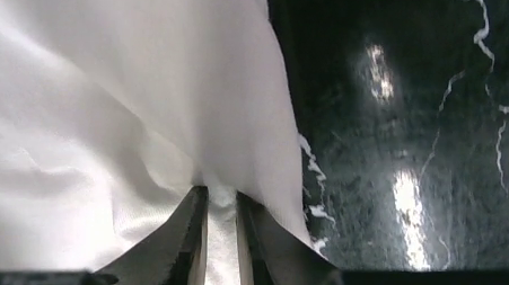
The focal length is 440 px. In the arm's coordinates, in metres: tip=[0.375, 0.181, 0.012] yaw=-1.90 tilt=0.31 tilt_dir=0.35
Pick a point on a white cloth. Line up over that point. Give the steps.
White cloth: at (71, 62)
Spot straight below the gripper: (220, 198)
Offset right in the image ≈ -0.042 m
Offset up in the image ≈ 0.047 m
Image right, in the arm's axes = (cos(yaw), sin(yaw)) = (cos(-1.90), sin(-1.90)) = (-0.323, -0.946)
Image up, in the arm's axes = (-sin(yaw), cos(yaw)) = (0.946, -0.323)
Move = offset right · image right + offset up · image up = -0.042 · (-0.323, -0.946) + 0.047 · (0.946, -0.323) = (0.058, 0.025) m
Target = tip + move = (0.375, 0.181) + (0.058, 0.025) = (0.433, 0.206) m
Length of the move = √(0.058² + 0.025²) = 0.063 m
Lined up before the move (within 0.02 m)? 0.063 ≥ 0.02, so no
